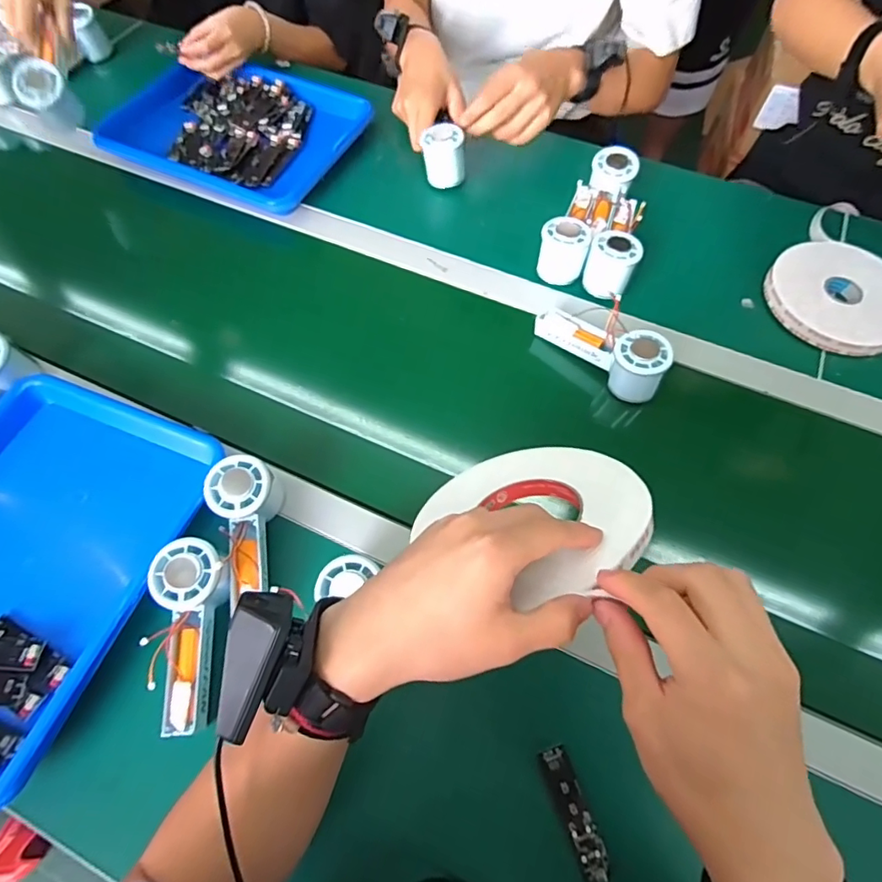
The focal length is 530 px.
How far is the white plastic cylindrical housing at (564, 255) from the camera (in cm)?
63.8
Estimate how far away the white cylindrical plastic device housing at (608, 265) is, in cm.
62.8
